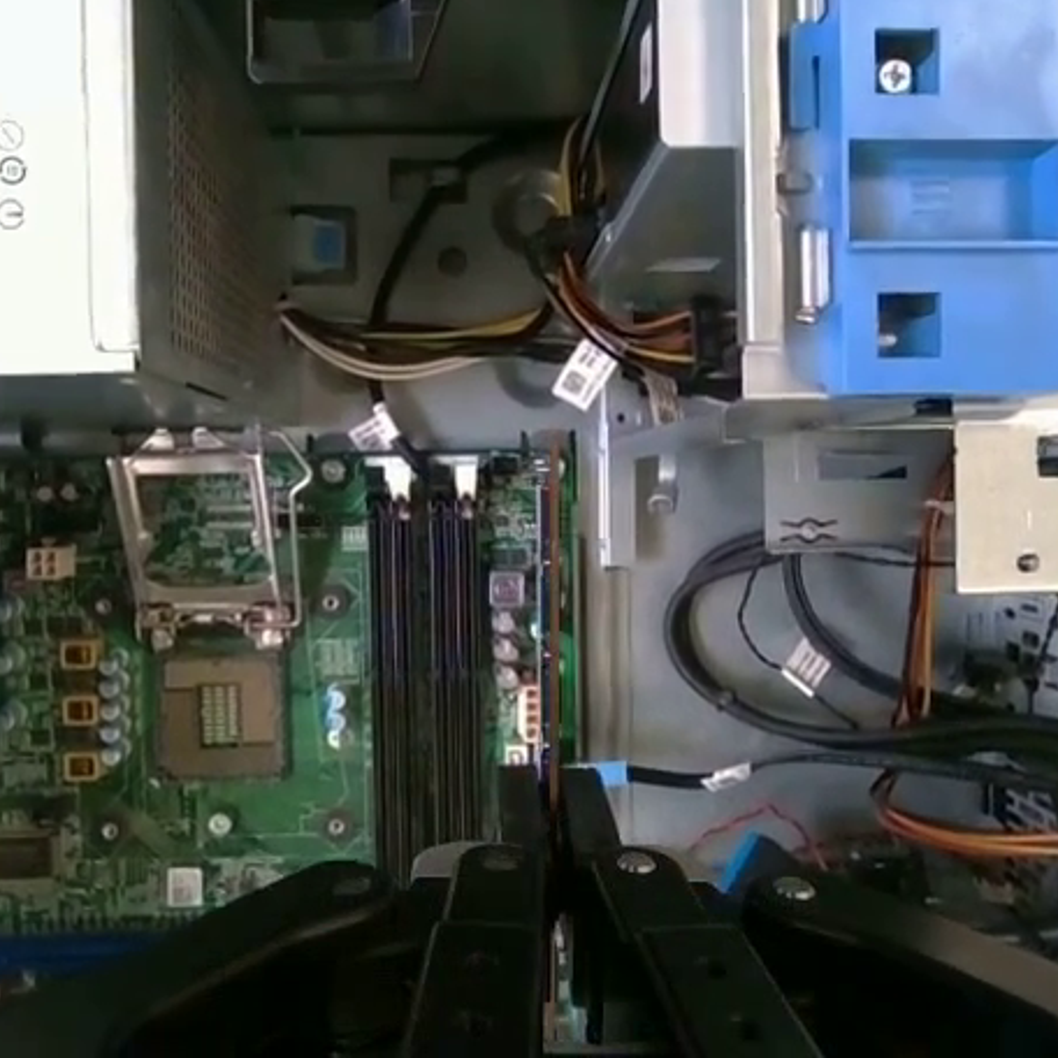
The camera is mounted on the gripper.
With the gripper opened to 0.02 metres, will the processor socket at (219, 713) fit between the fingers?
No
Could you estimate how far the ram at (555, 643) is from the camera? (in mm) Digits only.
297
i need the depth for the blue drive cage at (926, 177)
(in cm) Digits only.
15.4
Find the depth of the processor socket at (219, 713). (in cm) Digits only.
30.1
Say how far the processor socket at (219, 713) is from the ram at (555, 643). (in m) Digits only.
0.113
